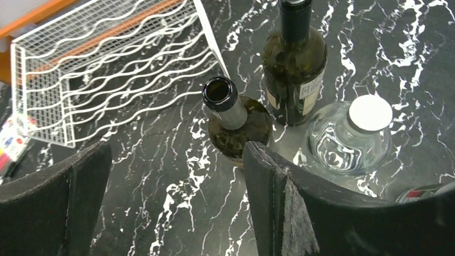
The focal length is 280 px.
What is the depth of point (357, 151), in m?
0.290
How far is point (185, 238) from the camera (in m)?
0.479
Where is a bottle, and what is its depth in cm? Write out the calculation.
Position in the image: (294, 57)
Edges: (266, 44), (326, 59)
Span in the image = sqrt((326 - 266)^2 + (59 - 44)^2) = 62 px
True span: about 6.8 cm
Depth = focal length * true span / span in the image = 280 * 6.8 / 62 = 30.7 cm
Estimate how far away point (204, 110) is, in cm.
54.0
